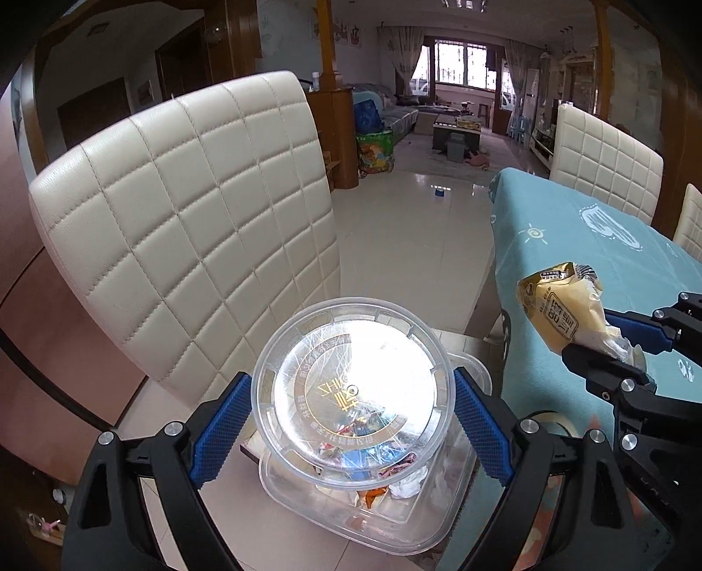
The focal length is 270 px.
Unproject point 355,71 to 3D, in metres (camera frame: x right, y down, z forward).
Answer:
(0.065, -3.610, 3.180)

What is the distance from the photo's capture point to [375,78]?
387.2 cm

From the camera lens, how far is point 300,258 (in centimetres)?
42.1

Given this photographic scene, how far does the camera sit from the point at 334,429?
107 millimetres

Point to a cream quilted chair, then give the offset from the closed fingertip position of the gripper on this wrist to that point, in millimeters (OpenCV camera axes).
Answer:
(184, 228), offset (-173, -108, 104)

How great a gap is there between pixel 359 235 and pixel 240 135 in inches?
55.18

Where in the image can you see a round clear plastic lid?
(351, 391)

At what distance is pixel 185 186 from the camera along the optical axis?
22.3cm

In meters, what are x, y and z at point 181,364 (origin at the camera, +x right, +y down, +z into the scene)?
(-0.188, 0.073, 0.250)

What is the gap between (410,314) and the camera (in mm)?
127

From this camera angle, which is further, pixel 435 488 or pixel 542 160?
pixel 542 160

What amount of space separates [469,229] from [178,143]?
5.774 feet

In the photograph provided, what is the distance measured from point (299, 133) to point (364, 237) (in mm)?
1302

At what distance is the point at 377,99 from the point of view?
2123 millimetres

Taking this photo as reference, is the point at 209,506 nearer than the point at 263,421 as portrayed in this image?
No

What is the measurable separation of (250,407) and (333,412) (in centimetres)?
3.7

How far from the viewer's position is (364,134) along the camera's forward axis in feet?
6.980

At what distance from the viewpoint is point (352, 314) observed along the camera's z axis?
0.132 meters

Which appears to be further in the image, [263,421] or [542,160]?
[542,160]
